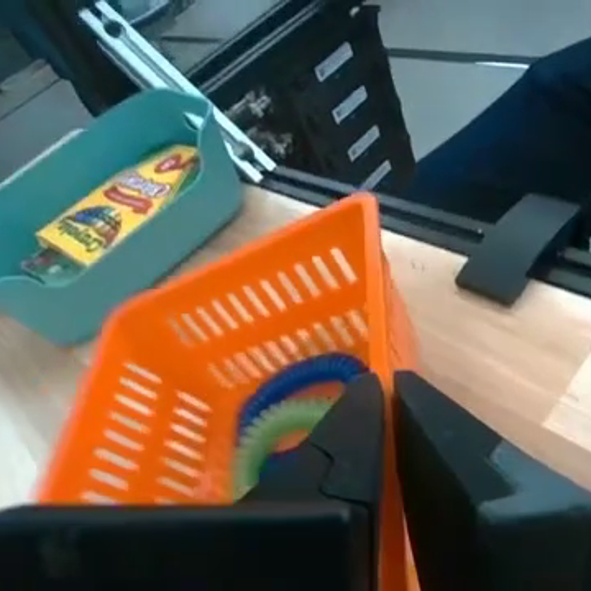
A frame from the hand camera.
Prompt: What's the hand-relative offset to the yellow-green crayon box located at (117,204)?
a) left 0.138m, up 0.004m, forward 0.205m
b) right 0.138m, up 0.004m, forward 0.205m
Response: a) left 0.138m, up 0.004m, forward 0.205m

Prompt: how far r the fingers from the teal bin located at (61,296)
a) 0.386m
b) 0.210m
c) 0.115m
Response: b) 0.210m

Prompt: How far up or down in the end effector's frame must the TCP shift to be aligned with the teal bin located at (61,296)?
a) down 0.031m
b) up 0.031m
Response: a) down 0.031m

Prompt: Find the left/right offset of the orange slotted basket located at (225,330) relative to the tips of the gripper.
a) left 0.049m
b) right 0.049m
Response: a) left 0.049m

